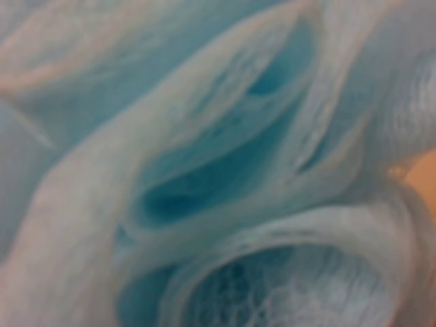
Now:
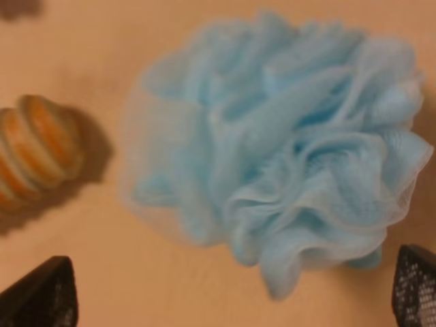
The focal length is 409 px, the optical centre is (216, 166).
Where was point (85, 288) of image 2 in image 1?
out of view
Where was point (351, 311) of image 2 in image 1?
out of view
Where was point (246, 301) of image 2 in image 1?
out of view
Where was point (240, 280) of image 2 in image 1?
out of view
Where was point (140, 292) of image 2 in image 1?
out of view
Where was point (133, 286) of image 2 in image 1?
out of view
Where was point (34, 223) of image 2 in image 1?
out of view
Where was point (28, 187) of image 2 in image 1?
out of view
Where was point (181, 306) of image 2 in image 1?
out of view
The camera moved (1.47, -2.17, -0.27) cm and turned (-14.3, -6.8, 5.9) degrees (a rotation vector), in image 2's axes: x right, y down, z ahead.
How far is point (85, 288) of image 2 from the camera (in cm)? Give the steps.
Same point in image 1: out of view, so can't triangulate
Depth ≈ 30.4 cm
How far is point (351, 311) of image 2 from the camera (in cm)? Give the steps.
Same point in image 1: out of view, so can't triangulate
Depth ≈ 27.1 cm
